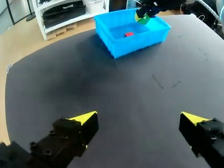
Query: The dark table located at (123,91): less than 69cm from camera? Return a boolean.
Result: true
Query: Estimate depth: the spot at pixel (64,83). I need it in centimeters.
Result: 29.9cm
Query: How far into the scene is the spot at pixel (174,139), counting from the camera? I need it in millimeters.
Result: 214mm
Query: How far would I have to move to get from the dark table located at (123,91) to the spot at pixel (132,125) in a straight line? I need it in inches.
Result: 3.3in
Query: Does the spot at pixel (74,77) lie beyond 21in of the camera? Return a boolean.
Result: false
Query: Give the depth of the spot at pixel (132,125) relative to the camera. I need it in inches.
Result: 9.5in
